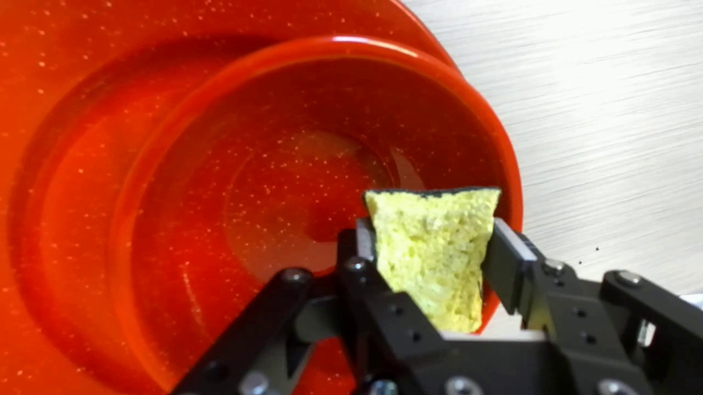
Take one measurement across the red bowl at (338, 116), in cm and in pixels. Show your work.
True size ≈ 15.7 cm
Edges: (109, 267), (480, 97)
Apparent size = √((480 − 109)² + (267 − 97)²) = 408 px
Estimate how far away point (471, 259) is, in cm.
15.5
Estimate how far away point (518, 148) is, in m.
0.230
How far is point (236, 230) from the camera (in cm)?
19.8
